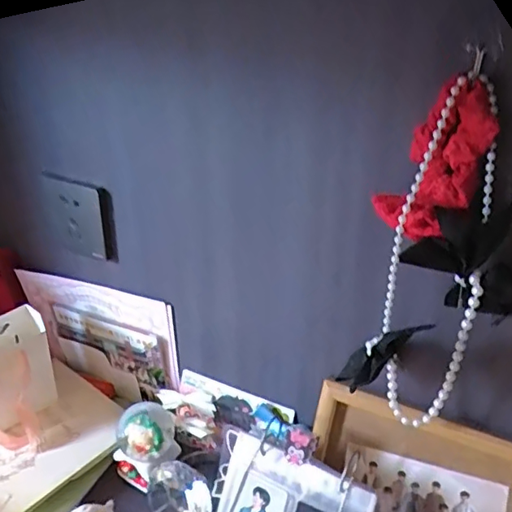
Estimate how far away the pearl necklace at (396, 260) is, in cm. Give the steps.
Endpoints: (486, 76), (398, 419)
True size ≈ 27.6 cm
Apparent size = √((486 - 398)² + (419 - 76)²) = 354 px
Focal length ≈ 550 px
Distance from the camera = focal length · true size / apparent size = 550 · 27.6 / 354 = 42.9 cm
